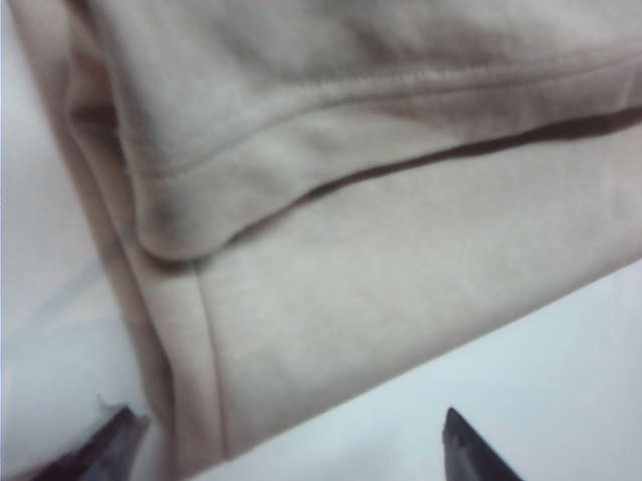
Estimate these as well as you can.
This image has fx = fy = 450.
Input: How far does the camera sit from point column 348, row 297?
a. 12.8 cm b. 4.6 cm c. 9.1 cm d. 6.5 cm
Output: a.
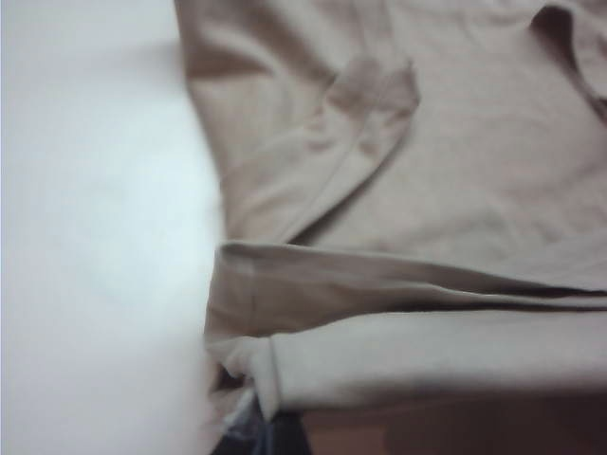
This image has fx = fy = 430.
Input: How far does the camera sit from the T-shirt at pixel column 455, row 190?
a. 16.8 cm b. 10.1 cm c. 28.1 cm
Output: c.
